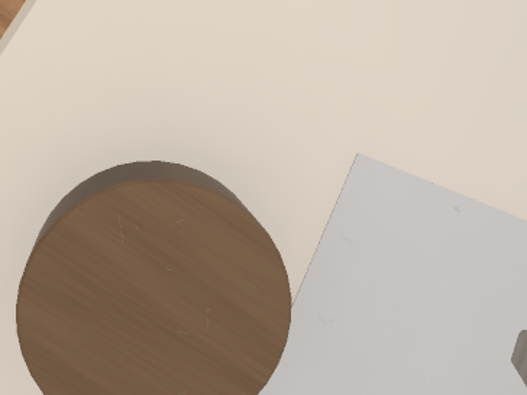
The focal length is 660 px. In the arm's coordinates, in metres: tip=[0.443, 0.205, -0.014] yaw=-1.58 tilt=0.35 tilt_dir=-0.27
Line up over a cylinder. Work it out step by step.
Cylinder: pixel (152, 290)
Going straight down, the gripper lands at: (167, 312)
Error right in the picture ≈ -0.003 m
Error up in the picture ≈ 0.004 m
Picture right, in the arm's axes = (cos(yaw), sin(yaw)) = (cos(-1.58), sin(-1.58)) = (-0.009, -1.000)
Picture up, in the arm's axes = (-sin(yaw), cos(yaw)) = (1.000, -0.009)
Move = error right × picture right + error up × picture up = -0.003 × (-0.009, -1.000) + 0.004 × (1.000, -0.009) = (0.004, 0.003) m
New position = tip + move = (0.443, 0.205) + (0.004, 0.003) = (0.447, 0.208) m
Length of the move = √(0.004² + 0.003²) = 0.005 m
Lined up already (within 0.02 m)? 0.005 < 0.02, so yes
